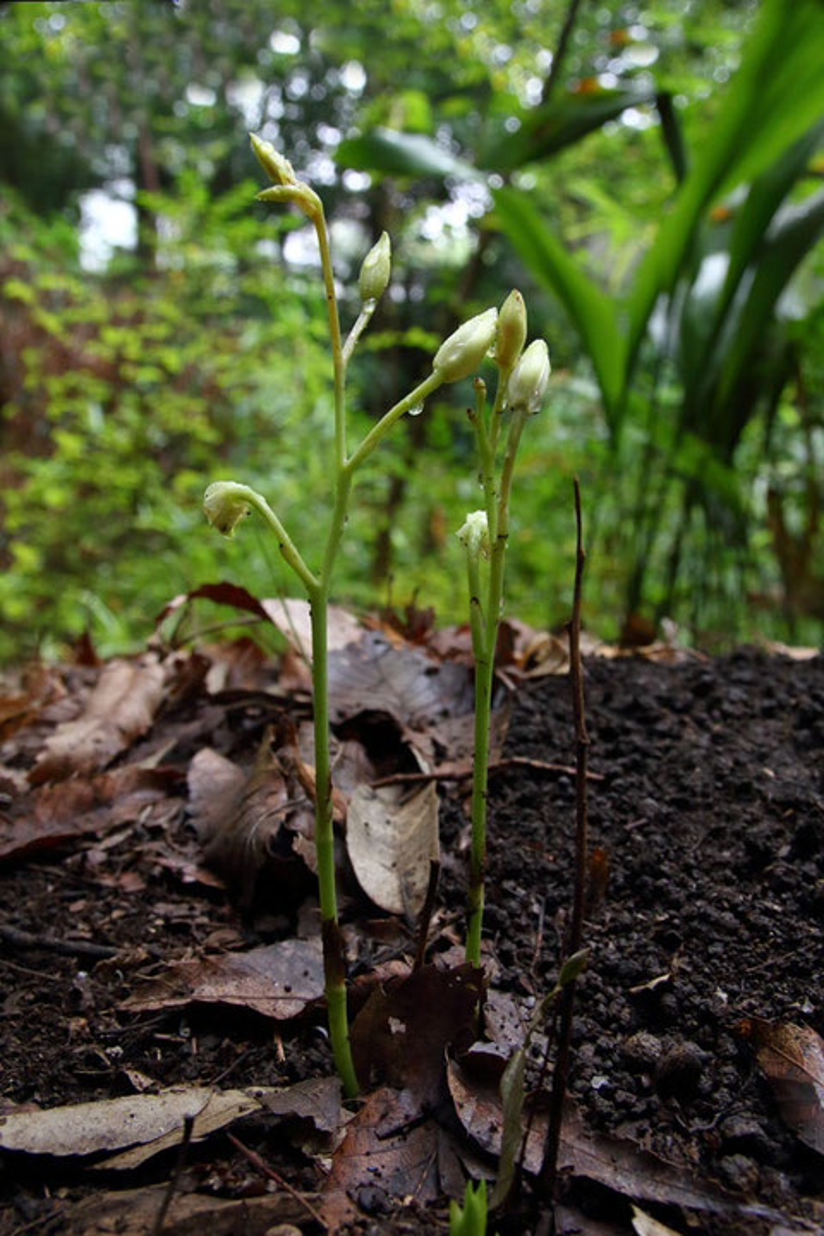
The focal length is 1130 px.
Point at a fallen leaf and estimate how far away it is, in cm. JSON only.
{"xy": [589, 1154], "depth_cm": 22.8}
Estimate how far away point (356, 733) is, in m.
0.385
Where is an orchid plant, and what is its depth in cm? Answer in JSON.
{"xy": [340, 493], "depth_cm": 22.2}
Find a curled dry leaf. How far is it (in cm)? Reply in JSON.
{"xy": [242, 981], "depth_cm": 27.6}
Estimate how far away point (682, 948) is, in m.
0.281
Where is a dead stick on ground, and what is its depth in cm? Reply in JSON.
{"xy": [581, 869], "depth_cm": 21.3}
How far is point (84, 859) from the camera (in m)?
0.349
